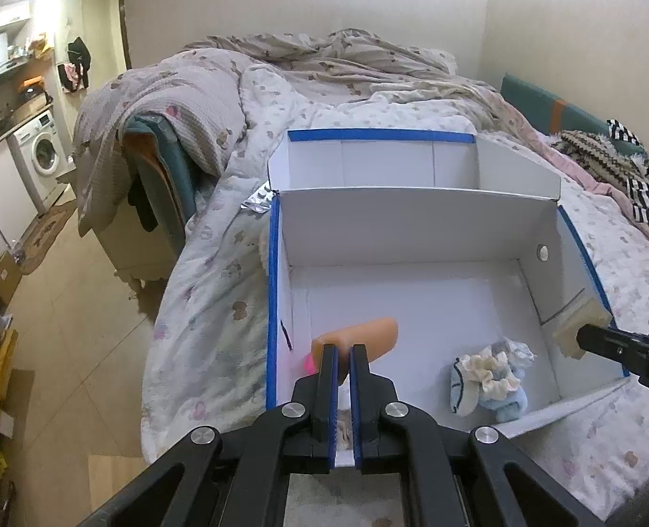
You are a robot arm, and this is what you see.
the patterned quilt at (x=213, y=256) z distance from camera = 42 centimetres
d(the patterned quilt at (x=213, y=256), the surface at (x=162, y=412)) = 24 centimetres
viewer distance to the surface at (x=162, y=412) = 26 centimetres
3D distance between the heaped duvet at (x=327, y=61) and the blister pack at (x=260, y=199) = 107 centimetres
